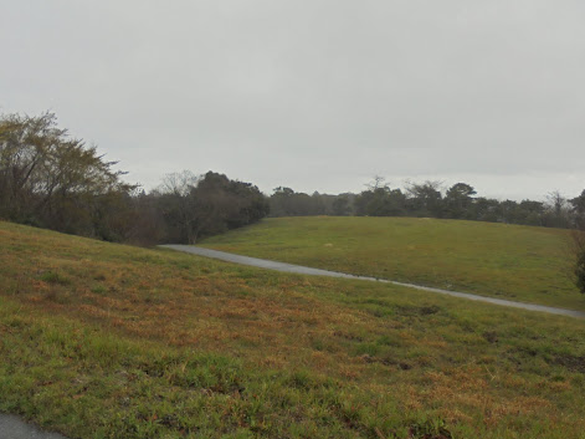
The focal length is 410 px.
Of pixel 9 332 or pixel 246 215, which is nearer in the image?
pixel 9 332

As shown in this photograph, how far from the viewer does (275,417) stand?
11.4 feet

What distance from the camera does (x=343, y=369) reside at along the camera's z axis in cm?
529

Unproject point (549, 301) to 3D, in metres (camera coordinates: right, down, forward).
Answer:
(13.29, 4.25, 20.50)

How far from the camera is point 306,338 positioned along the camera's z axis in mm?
6832

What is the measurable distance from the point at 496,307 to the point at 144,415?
11737 millimetres

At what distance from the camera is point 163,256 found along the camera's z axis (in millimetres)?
15275

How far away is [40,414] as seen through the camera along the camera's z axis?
3350 millimetres

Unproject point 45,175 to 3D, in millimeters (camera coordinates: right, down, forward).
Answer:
(-19514, -3340, 33660)

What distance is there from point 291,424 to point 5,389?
2.60m

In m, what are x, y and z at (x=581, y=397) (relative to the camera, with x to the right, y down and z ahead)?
(3.91, 2.40, 5.25)

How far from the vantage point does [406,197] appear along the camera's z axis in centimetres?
7937

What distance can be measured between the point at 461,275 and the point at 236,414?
24520 millimetres

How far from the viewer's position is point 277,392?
3.93 meters

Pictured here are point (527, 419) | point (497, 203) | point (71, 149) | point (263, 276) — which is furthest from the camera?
point (497, 203)

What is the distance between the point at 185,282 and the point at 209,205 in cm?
4936

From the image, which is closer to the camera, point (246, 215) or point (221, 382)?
point (221, 382)

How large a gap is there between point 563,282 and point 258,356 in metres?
26.3

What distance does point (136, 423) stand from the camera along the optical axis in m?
3.22

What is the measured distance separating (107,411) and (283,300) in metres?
6.64

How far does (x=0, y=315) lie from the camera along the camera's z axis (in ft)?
19.0

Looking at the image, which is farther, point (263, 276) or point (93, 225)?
point (93, 225)

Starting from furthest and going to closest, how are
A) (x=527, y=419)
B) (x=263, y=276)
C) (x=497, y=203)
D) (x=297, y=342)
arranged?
1. (x=497, y=203)
2. (x=263, y=276)
3. (x=297, y=342)
4. (x=527, y=419)
